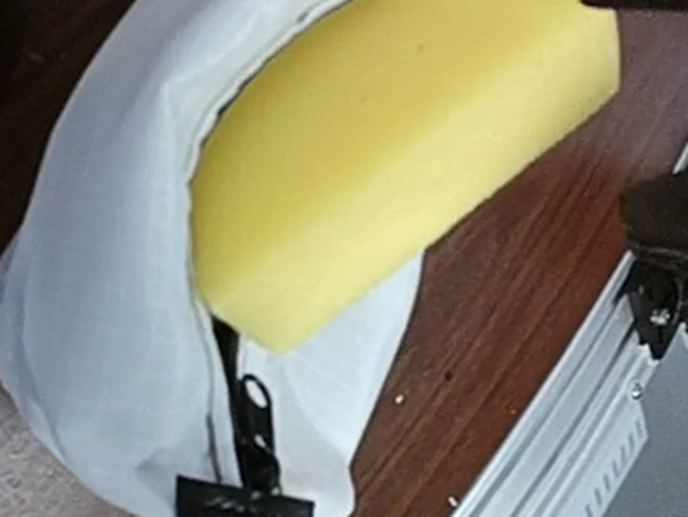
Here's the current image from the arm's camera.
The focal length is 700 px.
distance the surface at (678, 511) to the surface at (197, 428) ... 0.521 m
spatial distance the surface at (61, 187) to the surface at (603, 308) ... 0.328 m
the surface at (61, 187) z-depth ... 0.107 m
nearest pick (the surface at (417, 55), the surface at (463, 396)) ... The surface at (417, 55)
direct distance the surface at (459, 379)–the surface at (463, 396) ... 0.009 m
